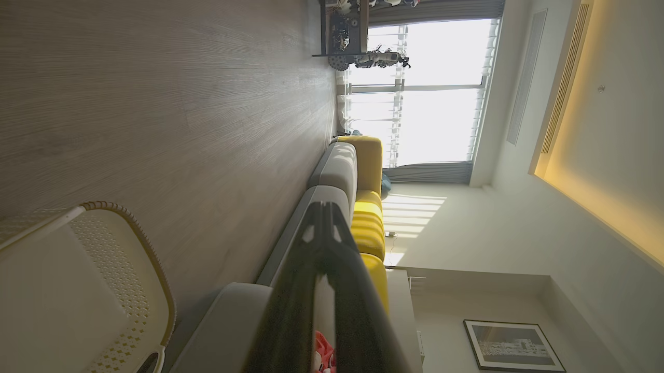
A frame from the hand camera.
- the surface at (404, 123) depth from viewpoint: 4.01 m.
- the surface at (452, 41) z-depth: 3.55 m.
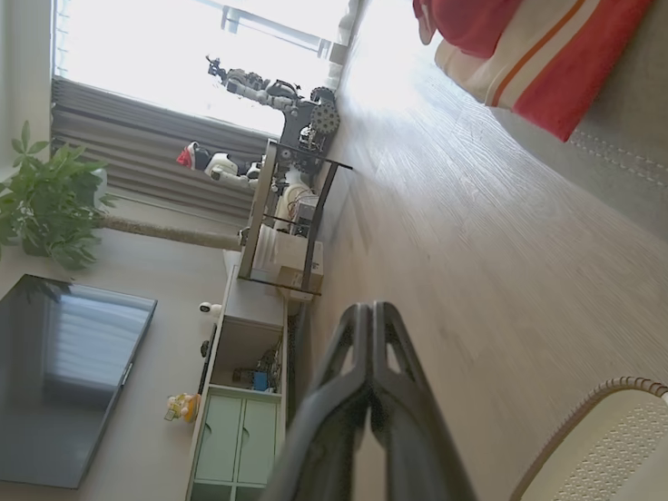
- the surface at (367, 32) depth from viewpoint: 2.92 m.
- the surface at (254, 56) z-depth: 3.77 m.
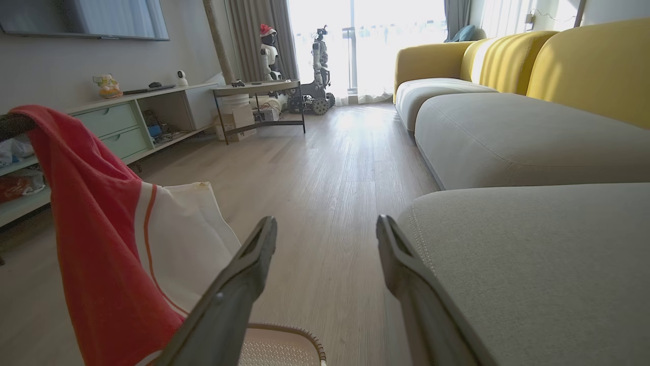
- the surface at (327, 18) depth from viewpoint: 3.54 m.
- the surface at (247, 57) z-depth: 3.51 m.
